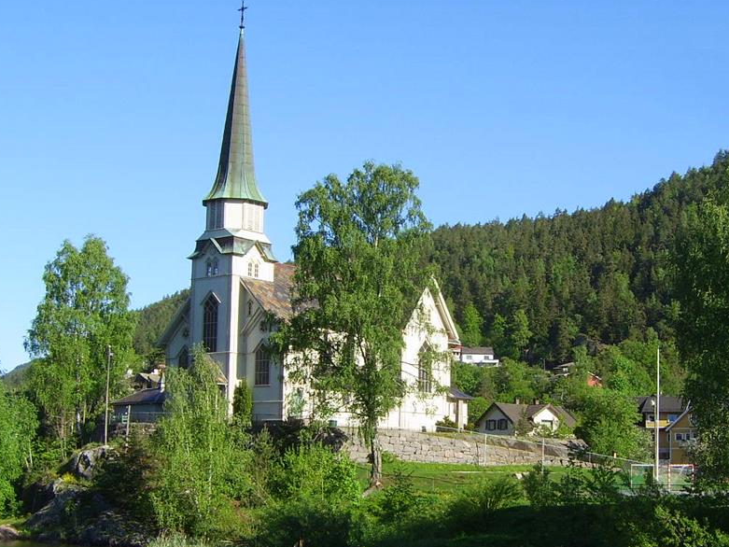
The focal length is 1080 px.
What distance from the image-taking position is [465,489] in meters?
44.2

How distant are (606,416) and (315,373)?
2520 centimetres

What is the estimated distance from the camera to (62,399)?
63332 mm

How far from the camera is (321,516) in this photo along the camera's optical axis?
42.9 m

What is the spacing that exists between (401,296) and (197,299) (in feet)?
50.3

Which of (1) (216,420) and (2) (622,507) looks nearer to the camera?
(2) (622,507)

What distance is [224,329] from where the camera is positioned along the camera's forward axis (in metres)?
61.6

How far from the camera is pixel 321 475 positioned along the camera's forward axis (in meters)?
46.5

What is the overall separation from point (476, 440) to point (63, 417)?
24.2m

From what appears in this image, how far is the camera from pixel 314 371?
53.1 metres

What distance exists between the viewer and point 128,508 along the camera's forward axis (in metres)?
51.3

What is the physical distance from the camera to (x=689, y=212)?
1491 inches

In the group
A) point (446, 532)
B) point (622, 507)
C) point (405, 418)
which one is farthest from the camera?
point (405, 418)

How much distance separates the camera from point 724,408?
3360 centimetres

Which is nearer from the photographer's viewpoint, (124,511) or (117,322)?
(124,511)

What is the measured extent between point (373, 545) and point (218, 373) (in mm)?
19671

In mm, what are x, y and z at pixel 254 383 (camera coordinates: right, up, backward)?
(-6105, -6103, -60703)

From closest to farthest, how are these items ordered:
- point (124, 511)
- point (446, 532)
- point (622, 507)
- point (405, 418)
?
point (622, 507), point (446, 532), point (124, 511), point (405, 418)

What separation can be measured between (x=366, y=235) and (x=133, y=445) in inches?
595

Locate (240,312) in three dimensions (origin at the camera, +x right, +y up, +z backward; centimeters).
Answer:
(-699, -219, -6171)

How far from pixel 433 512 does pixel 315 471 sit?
605cm

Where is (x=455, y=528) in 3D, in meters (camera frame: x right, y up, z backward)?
(3.54, -9.96, -42.08)

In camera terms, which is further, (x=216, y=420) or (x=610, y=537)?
(x=216, y=420)
